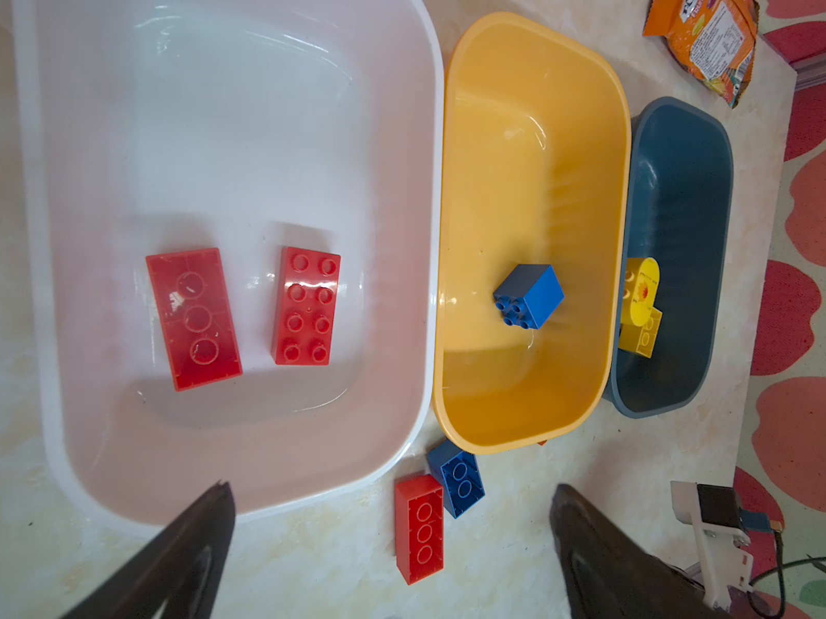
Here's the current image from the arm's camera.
Ignoring the half of the frame that the part of the dark blue-grey tub at column 680, row 188 is in, which half remains to look at, right or left?
left
If this photo were printed on thin paper and viewed from the front, which side would the white tub at column 36, row 267 be on, left or right?
left
Suppose a camera move to centre the white tub at column 36, row 267 is too large. Which side of centre will the white tub at column 36, row 267 end up on, left or right?
right
